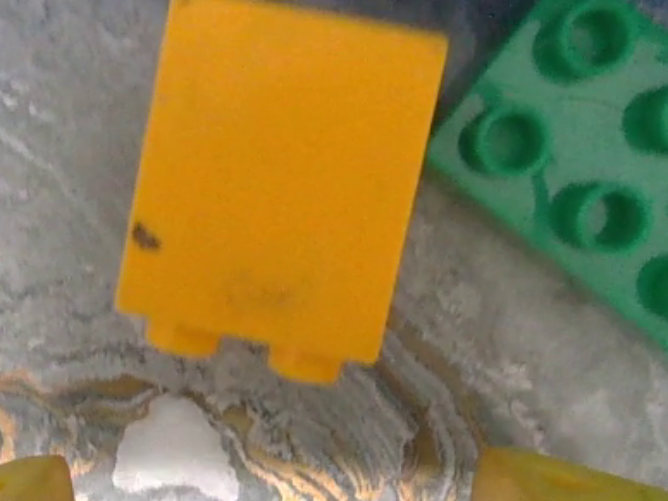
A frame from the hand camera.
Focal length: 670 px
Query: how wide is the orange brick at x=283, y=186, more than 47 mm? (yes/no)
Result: no
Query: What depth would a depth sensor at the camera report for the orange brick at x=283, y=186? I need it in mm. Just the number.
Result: 76
